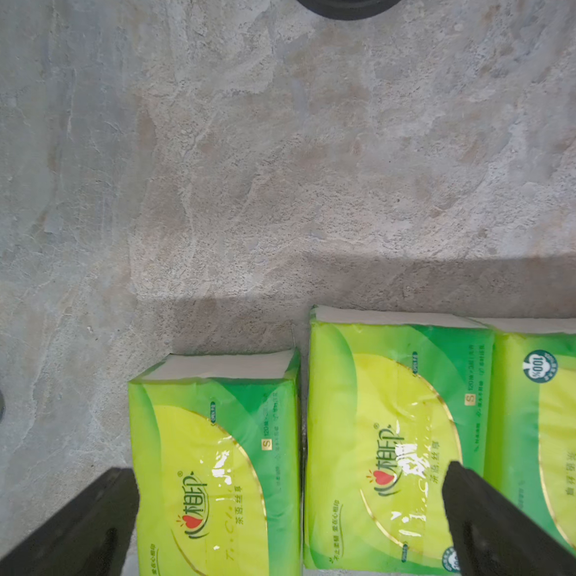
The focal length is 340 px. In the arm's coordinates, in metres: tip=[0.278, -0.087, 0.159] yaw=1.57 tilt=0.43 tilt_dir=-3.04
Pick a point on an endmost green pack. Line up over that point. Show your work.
Endmost green pack: at (396, 369)
Where the gripper would land: (299, 376)
Offset right in the image ≈ 0.050 m
Offset up in the image ≈ 0.008 m
Image right, in the arm's axes = (cos(yaw), sin(yaw)) = (cos(1.57), sin(1.57)) = (0.001, 1.000)
Image up, in the arm's axes = (-sin(yaw), cos(yaw)) = (-1.000, 0.001)
Move = offset right × image right + offset up × image up = 0.050 × (0.001, 1.000) + 0.008 × (-1.000, 0.001) = (-0.008, 0.050) m
New position = tip + move = (0.278, -0.087) + (-0.008, 0.050) = (0.270, -0.037) m
Distance to move = √((-0.008)² + 0.050²) = 0.051 m
Lined up already (within 0.02 m)? 0.051 ≥ 0.02, so no
